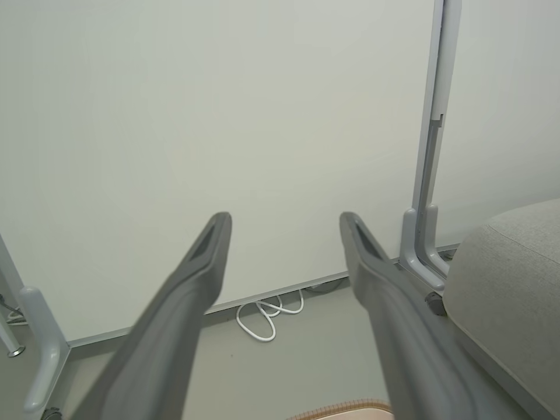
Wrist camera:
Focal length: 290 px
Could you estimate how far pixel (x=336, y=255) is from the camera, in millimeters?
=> 814 millimeters
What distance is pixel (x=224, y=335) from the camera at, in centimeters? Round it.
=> 77 centimeters
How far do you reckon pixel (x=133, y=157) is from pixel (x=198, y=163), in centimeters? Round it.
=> 12 centimeters
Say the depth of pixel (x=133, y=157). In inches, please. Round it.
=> 23 inches
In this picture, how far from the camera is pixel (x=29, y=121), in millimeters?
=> 506 millimeters
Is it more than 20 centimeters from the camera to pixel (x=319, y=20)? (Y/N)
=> Y
